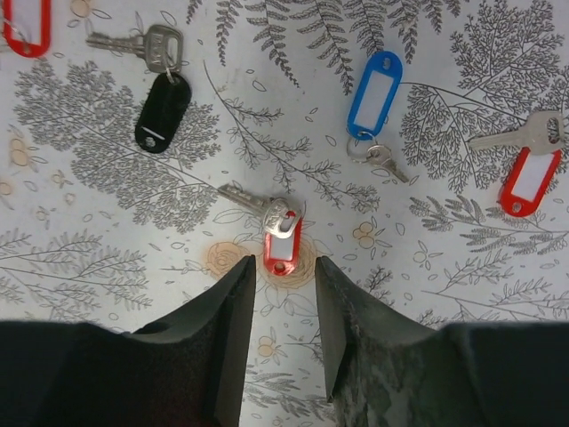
[request] Quick one: is the red key tag at [528, 181] under 10mm wide? Write 1 for yes and 0 for no.
[reply] 0
[request] Give me the longest visible dimension of the black-rimmed key tag at [169, 98].
[reply] 48mm
[request] Would you mind estimating how wide the black-rimmed key tag at [169, 98] is?
[reply] 22mm
